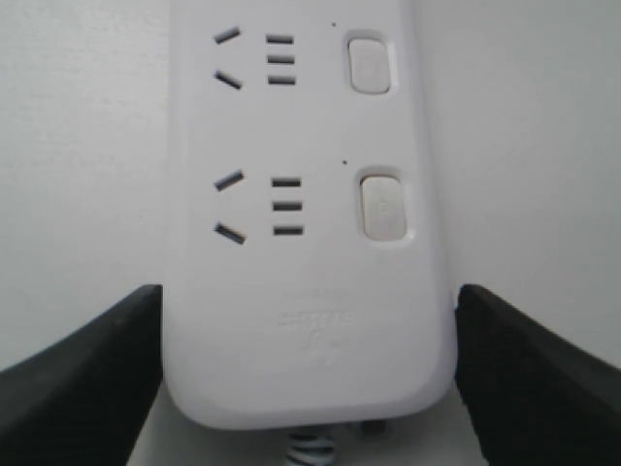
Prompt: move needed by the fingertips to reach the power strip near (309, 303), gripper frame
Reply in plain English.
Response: 0.2 centimetres to the left, 1.2 centimetres up and 0.2 centimetres back from the fingertips.

